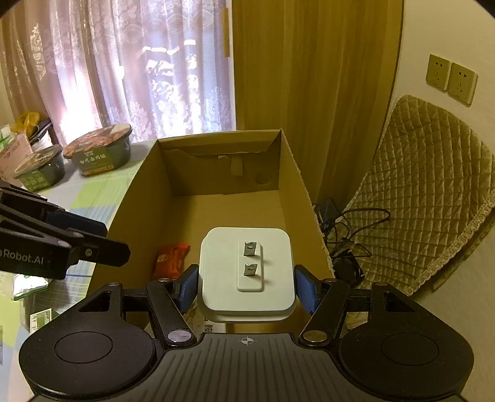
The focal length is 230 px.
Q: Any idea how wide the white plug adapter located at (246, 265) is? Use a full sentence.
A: A gripper closing on the white plug adapter located at (246, 265) needs an opening of about 5.1 centimeters.
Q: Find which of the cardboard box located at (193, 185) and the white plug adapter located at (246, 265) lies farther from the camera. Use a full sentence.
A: In this photo, of the cardboard box located at (193, 185) and the white plug adapter located at (246, 265), the more distant one is the cardboard box.
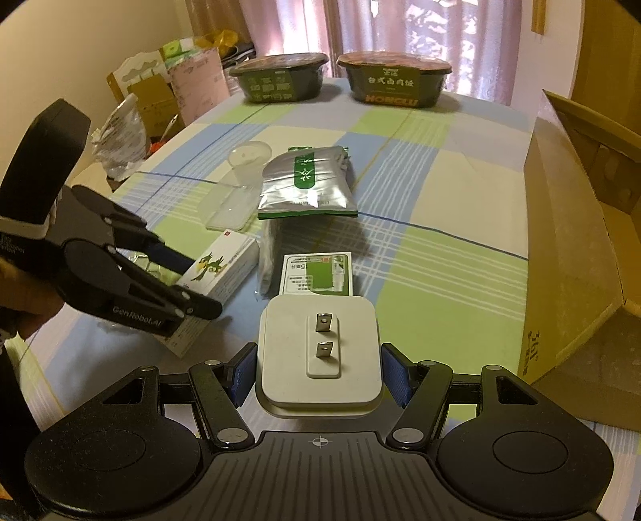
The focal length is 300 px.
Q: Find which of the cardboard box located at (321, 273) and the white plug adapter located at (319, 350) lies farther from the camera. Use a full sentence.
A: In this photo, of the cardboard box located at (321, 273) and the white plug adapter located at (319, 350), the more distant one is the cardboard box.
